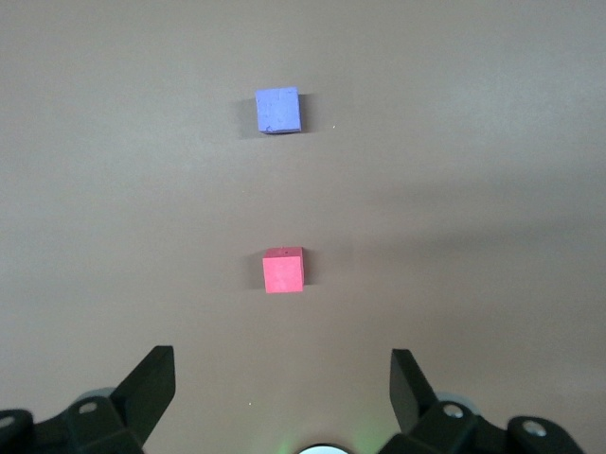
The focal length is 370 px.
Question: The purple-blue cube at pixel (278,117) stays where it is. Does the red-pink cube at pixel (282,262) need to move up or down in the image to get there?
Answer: up

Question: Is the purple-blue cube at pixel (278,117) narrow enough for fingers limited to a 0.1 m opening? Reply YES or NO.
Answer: YES

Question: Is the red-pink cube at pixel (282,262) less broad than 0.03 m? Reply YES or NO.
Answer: NO

